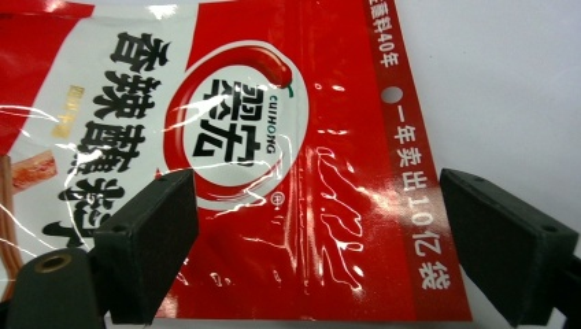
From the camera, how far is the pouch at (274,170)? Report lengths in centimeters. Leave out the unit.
11
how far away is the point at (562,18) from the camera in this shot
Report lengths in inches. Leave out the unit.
5
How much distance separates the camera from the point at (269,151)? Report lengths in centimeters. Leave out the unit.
12
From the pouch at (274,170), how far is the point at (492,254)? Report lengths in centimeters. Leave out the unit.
7
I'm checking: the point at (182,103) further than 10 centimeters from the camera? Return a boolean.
True
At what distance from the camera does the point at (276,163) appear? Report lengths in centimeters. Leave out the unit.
11
